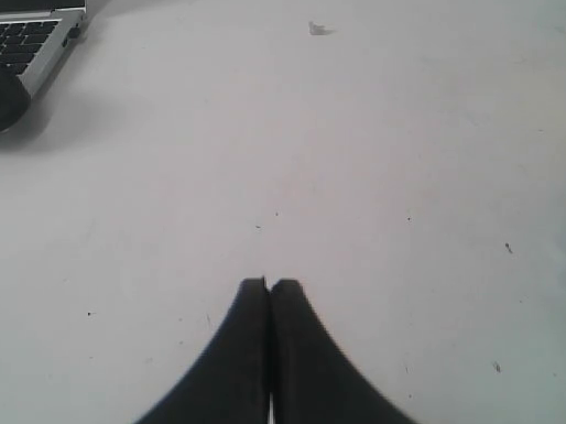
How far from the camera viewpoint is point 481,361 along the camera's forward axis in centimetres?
25.5

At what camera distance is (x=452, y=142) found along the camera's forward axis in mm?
370

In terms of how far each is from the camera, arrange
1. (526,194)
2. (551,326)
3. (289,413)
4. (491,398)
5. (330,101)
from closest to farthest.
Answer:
1. (289,413)
2. (491,398)
3. (551,326)
4. (526,194)
5. (330,101)

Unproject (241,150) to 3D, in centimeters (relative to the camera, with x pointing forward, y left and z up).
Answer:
(37.3, 2.9, 4.3)

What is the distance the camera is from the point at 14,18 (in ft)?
1.635

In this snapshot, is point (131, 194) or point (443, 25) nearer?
point (131, 194)

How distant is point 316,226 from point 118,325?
12.1cm

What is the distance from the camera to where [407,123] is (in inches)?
15.26

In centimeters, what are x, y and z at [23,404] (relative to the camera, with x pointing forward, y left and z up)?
(24.7, 11.6, -8.6)

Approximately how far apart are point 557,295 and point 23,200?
1.022ft

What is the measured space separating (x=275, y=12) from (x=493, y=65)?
0.216 m

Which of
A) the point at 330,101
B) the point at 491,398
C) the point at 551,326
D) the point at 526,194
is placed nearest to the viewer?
the point at 491,398

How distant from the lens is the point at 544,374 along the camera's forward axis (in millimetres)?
250

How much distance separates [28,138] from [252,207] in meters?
0.187

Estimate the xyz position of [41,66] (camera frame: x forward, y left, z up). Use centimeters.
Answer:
(43.1, 19.7, 11.8)

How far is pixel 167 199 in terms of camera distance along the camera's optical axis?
0.339 metres

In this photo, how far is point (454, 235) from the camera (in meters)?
0.310

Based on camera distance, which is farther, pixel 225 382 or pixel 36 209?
pixel 36 209

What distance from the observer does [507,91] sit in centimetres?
41.2

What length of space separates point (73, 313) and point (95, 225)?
63 millimetres

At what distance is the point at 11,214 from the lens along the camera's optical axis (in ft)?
1.100

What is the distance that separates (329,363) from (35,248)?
0.275 metres

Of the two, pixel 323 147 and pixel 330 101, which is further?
pixel 330 101
